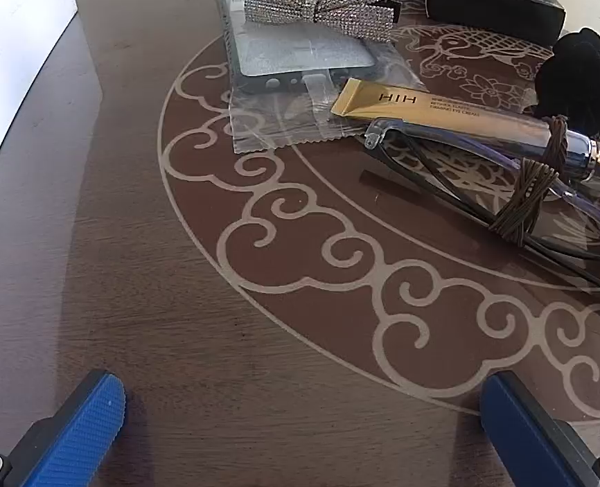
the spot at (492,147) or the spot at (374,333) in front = spot at (374,333)
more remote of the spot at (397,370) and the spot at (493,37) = spot at (493,37)
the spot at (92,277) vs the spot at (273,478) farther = spot at (92,277)
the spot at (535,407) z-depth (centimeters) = 8.4
